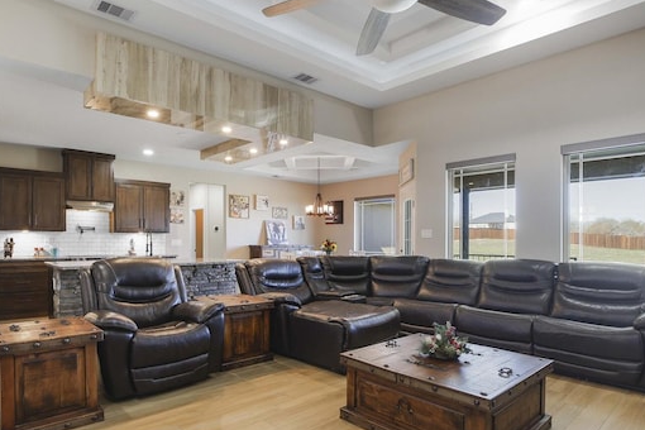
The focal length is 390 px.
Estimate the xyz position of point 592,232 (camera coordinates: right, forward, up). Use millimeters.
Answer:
(2958, 4508, -196)

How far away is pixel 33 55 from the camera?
3155 millimetres

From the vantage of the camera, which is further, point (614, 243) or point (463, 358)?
point (614, 243)

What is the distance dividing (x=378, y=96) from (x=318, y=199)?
535 centimetres

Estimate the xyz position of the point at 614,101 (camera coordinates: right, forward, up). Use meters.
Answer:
(2.96, 4.24, 1.15)

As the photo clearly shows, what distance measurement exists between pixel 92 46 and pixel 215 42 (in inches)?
44.4

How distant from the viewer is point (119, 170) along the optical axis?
760 centimetres

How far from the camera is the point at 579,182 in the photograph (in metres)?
4.59

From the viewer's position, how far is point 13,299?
231 inches

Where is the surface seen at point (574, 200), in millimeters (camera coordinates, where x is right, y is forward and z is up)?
(2828, 4615, 155)

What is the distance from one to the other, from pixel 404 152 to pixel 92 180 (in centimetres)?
560

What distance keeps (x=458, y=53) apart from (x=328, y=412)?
13.7ft

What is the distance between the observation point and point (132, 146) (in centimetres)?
657

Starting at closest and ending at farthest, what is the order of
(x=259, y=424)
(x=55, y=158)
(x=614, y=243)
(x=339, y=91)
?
(x=259, y=424) → (x=614, y=243) → (x=339, y=91) → (x=55, y=158)

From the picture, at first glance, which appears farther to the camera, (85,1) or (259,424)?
(85,1)

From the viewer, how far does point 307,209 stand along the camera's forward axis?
31.8ft

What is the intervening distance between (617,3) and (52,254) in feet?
27.5

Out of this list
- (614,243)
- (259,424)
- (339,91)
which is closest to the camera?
(259,424)

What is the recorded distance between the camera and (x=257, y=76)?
4.69 metres

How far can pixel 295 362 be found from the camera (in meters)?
3.96

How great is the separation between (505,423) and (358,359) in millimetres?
912

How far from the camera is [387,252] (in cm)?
869

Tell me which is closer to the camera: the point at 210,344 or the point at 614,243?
the point at 210,344
